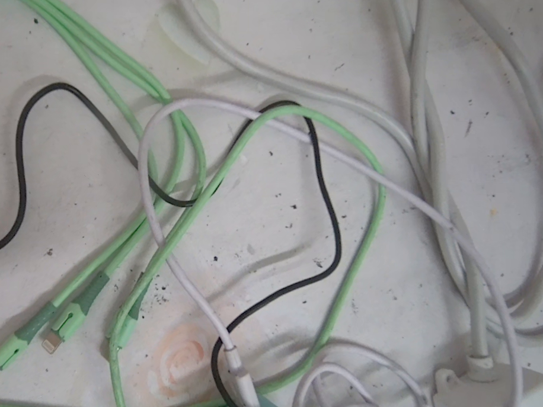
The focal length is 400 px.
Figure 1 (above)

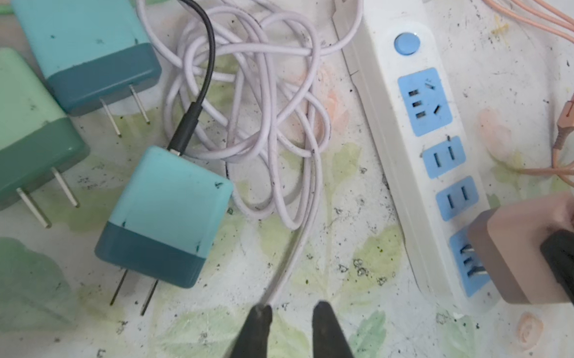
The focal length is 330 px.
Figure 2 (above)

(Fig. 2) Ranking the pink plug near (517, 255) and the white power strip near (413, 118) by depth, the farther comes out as the white power strip.
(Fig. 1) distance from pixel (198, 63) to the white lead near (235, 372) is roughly 141 mm
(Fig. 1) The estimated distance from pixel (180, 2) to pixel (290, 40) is 68 mm.
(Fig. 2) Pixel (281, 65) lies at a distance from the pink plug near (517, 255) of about 151 mm.
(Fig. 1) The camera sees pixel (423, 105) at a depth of 256 mm.
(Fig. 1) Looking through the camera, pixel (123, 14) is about 187 mm away.
